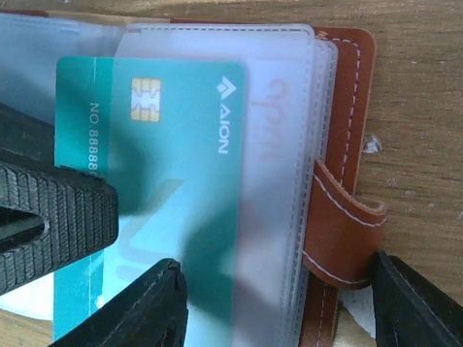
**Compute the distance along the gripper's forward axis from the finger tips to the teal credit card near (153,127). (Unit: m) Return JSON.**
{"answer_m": 0.017}

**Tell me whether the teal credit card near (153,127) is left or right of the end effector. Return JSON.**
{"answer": "left"}

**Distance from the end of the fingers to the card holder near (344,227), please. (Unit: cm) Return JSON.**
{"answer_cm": 2.3}

